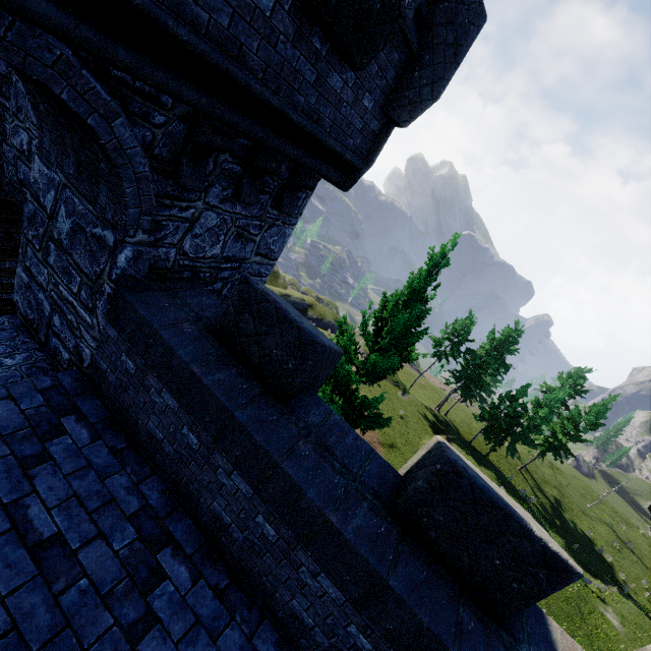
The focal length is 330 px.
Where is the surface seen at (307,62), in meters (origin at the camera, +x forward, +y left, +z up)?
(3.64, 0.20, 2.94)

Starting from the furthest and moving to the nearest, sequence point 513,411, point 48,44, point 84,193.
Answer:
point 513,411
point 84,193
point 48,44

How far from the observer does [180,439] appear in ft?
12.9

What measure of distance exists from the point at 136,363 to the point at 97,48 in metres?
3.13

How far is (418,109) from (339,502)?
5866mm

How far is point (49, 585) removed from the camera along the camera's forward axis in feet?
9.75

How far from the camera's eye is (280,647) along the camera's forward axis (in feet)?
11.4

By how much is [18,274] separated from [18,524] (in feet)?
12.8

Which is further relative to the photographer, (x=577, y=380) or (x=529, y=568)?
(x=577, y=380)

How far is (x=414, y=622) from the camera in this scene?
2773 millimetres

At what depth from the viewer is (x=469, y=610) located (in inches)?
119

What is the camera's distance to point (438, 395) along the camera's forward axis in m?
46.7

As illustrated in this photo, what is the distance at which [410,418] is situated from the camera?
34.0 m

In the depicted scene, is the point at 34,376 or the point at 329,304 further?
the point at 329,304

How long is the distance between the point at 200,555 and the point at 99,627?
3.35 ft

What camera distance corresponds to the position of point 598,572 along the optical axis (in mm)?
30891

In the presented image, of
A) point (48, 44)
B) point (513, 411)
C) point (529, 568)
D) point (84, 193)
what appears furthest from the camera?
point (513, 411)

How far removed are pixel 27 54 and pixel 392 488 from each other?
197 inches

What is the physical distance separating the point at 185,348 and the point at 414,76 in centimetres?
528

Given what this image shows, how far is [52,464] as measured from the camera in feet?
12.2

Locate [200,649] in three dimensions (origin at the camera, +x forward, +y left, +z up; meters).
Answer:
(3.14, 1.20, -3.13)

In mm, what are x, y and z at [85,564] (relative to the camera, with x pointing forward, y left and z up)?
(3201, 2356, -2346)

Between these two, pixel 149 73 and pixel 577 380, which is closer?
pixel 149 73
